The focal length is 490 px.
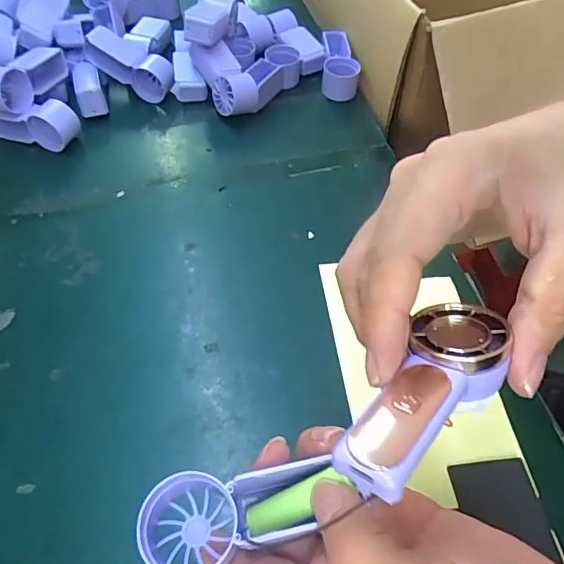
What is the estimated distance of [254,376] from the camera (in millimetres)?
357

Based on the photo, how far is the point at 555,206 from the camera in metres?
0.18

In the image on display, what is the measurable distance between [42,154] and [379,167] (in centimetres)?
33.8

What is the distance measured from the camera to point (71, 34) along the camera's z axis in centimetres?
52.0

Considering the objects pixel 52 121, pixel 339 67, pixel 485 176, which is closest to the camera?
pixel 485 176

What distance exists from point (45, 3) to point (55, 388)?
0.47 m

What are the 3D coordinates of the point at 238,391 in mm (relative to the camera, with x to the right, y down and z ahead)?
(-31, 78, 350)

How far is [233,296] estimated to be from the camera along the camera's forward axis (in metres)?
0.40

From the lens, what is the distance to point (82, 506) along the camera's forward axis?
0.30 metres

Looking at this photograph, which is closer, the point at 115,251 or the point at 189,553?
the point at 189,553

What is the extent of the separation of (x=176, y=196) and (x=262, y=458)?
0.981ft

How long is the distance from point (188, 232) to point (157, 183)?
2.89 inches

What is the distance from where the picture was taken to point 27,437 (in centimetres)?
32.7

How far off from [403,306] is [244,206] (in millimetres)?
306

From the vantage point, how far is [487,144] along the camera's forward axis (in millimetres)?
177

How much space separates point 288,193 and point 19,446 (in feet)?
0.98

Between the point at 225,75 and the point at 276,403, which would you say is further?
the point at 225,75

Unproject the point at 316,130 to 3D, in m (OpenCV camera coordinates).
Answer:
(0.037, -0.160, 0.519)

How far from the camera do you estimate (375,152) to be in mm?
503

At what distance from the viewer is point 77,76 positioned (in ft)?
1.68

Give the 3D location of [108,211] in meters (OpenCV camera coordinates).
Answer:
(-0.158, -0.064, 0.447)

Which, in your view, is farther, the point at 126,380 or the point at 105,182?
the point at 105,182

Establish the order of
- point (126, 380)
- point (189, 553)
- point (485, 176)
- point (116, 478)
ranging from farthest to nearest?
point (126, 380), point (116, 478), point (189, 553), point (485, 176)
